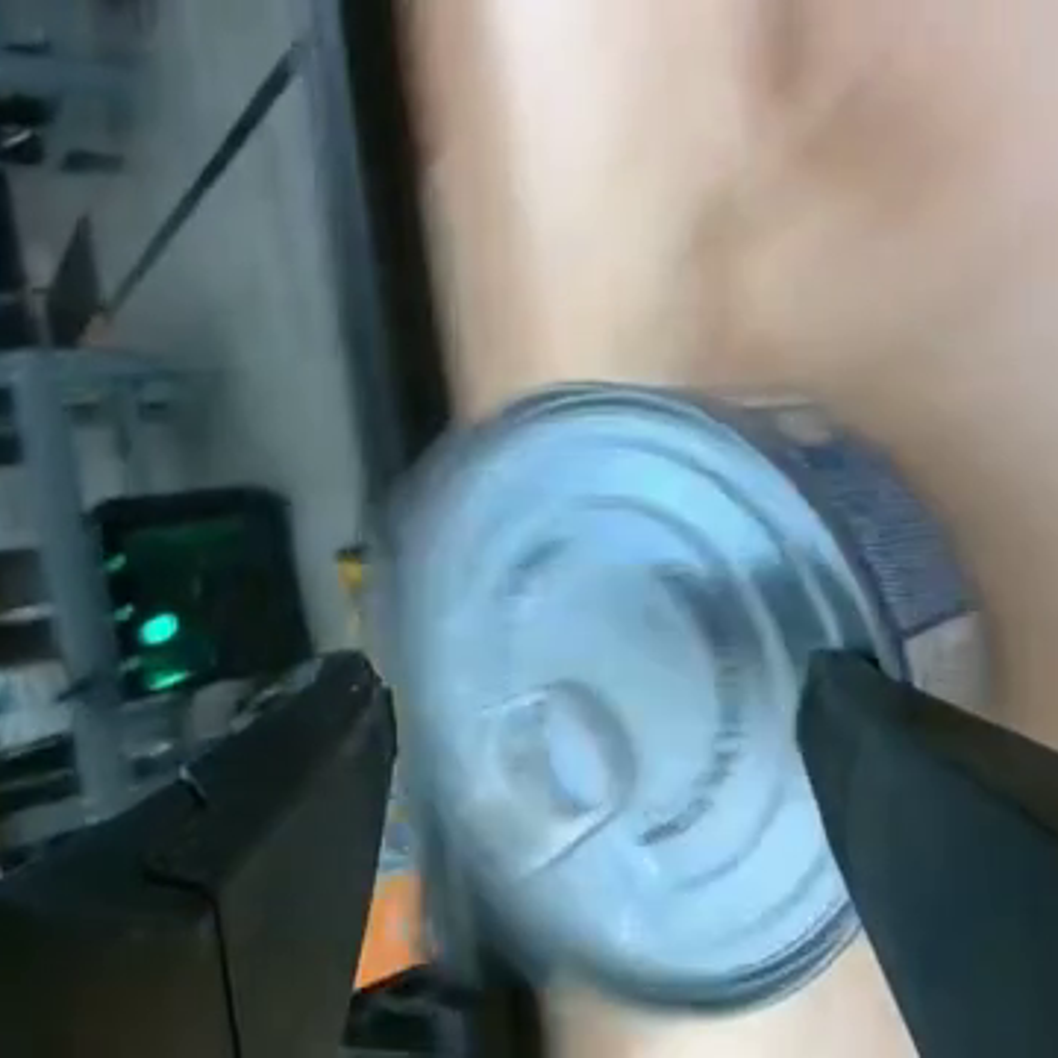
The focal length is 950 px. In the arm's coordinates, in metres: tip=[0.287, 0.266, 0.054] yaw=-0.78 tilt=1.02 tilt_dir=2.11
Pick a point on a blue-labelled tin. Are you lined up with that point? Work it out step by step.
Blue-labelled tin: pixel (621, 739)
Where the gripper would land if it went straight down: (701, 682)
Error right in the image ≈ -0.011 m
Error up in the image ≈ -0.010 m
Image right, in the arm's axes = (cos(yaw), sin(yaw)) = (cos(-0.78), sin(-0.78)) = (0.711, -0.703)
Image up, in the arm's axes = (-sin(yaw), cos(yaw)) = (0.703, 0.711)
Move = error right · image right + error up · image up = -0.011 · (0.711, -0.703) + (-0.010) · (0.703, 0.711) = (-0.015, 0.001) m
Target = tip + move = (0.287, 0.266) + (-0.015, 0.001) = (0.272, 0.267) m
Distance to move = √((-0.015)² + 0.001²) = 0.015 m
Lined up (within 0.02 m)? 0.015 < 0.02, so yes
